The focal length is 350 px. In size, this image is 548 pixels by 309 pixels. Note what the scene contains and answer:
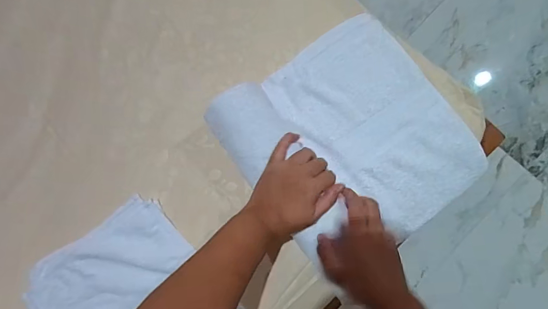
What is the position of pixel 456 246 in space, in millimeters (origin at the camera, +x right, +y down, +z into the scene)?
(491, 245, 950)

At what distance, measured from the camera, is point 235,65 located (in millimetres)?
565

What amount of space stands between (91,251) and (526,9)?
122.7 cm

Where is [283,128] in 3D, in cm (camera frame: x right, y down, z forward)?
(1.4, -3.6, 49.9)

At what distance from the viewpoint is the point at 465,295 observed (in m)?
0.937

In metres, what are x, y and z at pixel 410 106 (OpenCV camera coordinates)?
(0.200, -0.070, 0.518)

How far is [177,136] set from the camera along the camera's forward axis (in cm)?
56.8

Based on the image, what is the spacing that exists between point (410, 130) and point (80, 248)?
0.528 m

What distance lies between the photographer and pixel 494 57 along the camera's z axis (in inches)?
38.70

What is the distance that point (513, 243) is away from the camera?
0.943 metres

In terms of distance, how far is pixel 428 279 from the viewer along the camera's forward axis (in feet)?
3.152

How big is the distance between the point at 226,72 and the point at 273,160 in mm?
186

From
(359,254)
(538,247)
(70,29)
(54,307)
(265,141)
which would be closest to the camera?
(359,254)

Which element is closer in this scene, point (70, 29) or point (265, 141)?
point (265, 141)

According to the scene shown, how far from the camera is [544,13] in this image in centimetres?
98.5

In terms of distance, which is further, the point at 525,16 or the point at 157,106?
the point at 525,16

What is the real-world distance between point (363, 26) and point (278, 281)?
407 mm

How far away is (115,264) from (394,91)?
19.43 inches

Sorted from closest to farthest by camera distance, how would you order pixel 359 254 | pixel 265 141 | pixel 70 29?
pixel 359 254
pixel 265 141
pixel 70 29

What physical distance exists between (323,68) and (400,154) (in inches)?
6.73

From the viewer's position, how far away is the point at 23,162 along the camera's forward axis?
58.9cm

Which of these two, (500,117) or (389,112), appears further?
(500,117)

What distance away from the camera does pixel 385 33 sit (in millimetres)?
536
